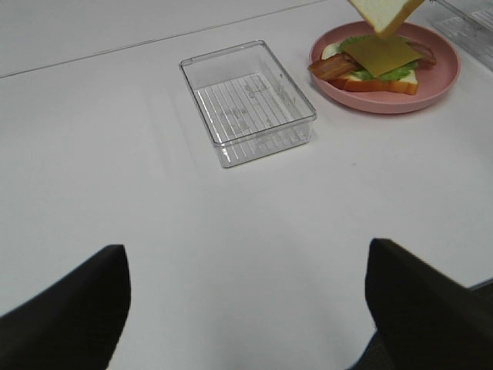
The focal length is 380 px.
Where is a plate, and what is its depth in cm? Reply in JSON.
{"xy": [435, 81], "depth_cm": 54.6}
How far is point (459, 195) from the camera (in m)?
0.425
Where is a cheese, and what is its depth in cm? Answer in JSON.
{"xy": [380, 55], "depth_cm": 54.5}
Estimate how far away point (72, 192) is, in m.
0.466
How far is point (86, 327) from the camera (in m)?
0.091
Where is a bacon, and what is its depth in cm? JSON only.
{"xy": [333, 67], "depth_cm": 53.5}
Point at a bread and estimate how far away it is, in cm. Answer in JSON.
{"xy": [384, 15], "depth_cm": 45.2}
